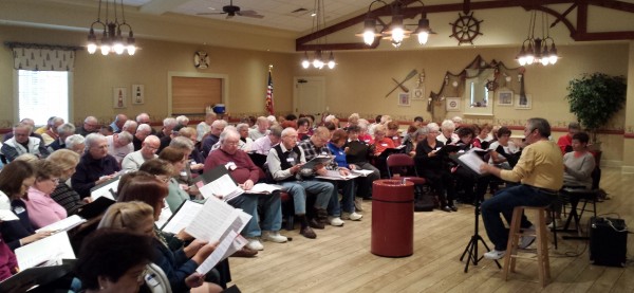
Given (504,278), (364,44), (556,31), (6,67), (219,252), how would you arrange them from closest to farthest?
(219,252), (504,278), (6,67), (556,31), (364,44)

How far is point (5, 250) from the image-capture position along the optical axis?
302cm

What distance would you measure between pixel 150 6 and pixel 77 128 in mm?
2706

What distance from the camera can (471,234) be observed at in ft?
21.8

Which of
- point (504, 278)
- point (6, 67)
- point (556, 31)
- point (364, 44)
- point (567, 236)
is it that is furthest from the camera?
point (364, 44)

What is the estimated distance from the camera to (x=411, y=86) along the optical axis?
48.7ft

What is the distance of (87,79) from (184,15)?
2421 millimetres

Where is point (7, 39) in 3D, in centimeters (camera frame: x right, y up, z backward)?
(-549, 190, -1016)

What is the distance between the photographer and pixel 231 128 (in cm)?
667

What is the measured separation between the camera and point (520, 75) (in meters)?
13.2

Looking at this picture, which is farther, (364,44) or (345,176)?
(364,44)

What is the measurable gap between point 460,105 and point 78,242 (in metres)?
12.1

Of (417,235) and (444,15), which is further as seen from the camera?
(444,15)

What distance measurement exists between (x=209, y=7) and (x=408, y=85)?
5709 millimetres

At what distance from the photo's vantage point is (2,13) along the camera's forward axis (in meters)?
9.45

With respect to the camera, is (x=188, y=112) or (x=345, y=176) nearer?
(x=345, y=176)

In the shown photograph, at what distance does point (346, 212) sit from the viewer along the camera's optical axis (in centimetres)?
732

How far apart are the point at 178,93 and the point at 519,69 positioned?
7965 millimetres

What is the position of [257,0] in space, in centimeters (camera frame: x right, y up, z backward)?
(-122, 298, -1169)

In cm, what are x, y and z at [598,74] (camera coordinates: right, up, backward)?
(606, 155, -1230)

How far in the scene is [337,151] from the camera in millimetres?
7598

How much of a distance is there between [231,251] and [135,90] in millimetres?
10052

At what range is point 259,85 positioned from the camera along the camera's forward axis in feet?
50.9
